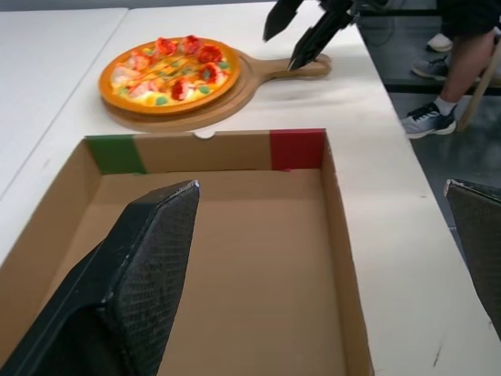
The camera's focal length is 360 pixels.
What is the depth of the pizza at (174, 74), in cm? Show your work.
True size: about 15.5 cm
Endpoints: (102, 79), (238, 70)
Size in the image = sqrt((238 - 102)^2 + (79 - 70)^2) = 136 px
Depth = focal length * true size / size in the image = 360 * 15.5 / 136 = 41.0 cm
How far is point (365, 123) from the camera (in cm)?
39.5
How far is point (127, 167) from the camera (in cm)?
33.7
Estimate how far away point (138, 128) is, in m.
0.389
